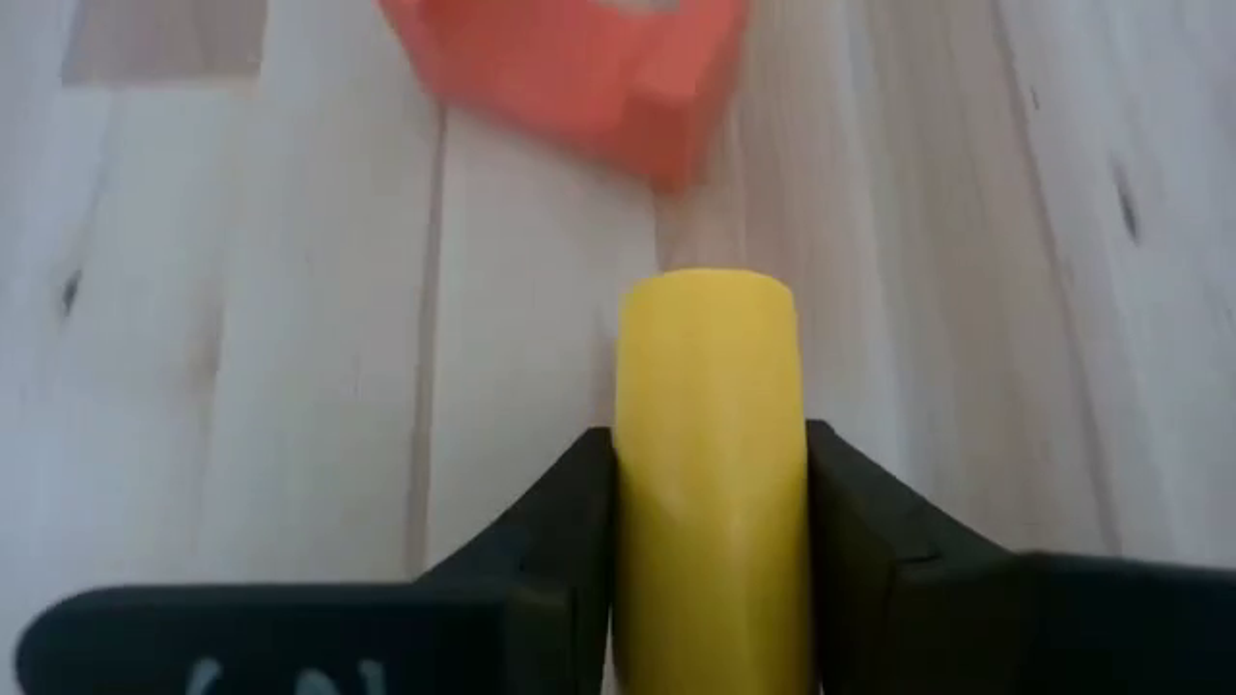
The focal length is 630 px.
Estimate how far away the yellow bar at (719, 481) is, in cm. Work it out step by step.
True size ≈ 2.6 cm
Opposite edges: (619, 482), (806, 481)
Size in pixels = √((806 − 619)² + (482 − 481)²) = 187 px
Depth = focal length × true size ÷ size in pixels = 630 × 2.6 ÷ 187 = 8.8 cm
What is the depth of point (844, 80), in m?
0.122
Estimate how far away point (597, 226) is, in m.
0.118
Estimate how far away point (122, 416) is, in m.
0.114
